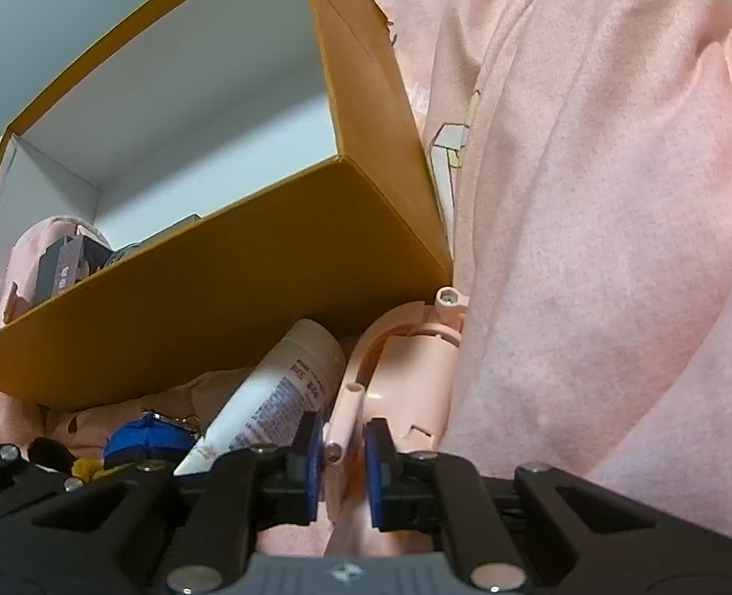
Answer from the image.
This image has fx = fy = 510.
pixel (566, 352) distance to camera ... 112 mm
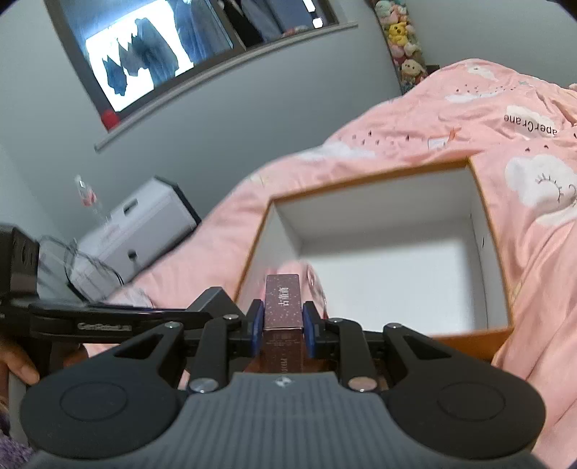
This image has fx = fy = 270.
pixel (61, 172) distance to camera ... 988 mm
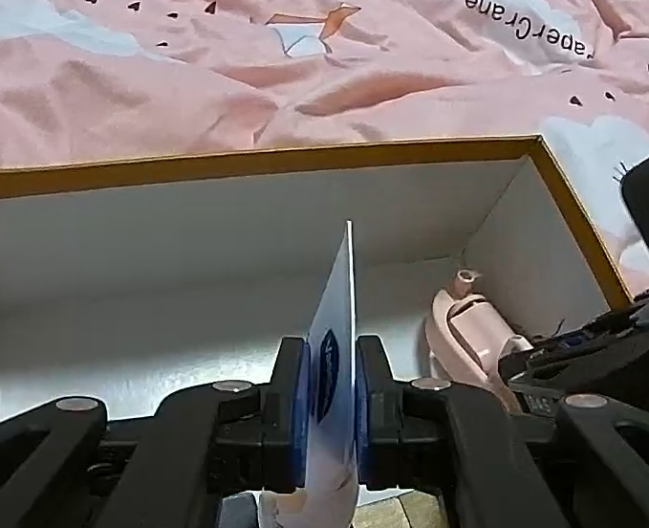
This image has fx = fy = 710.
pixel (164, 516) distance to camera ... 71 mm
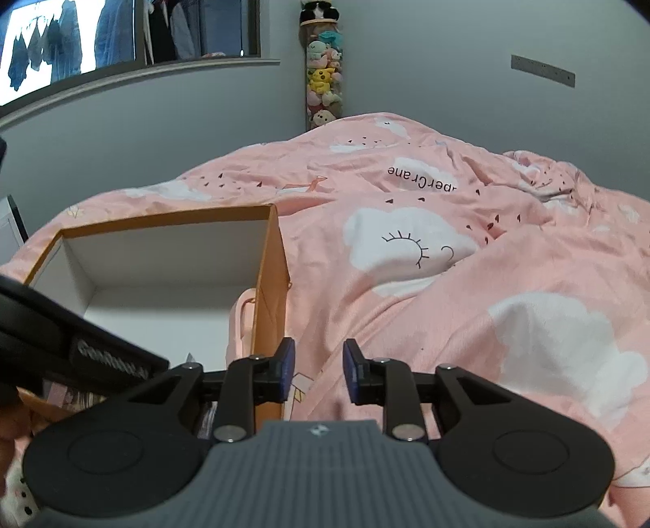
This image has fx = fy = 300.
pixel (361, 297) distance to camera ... 291 mm
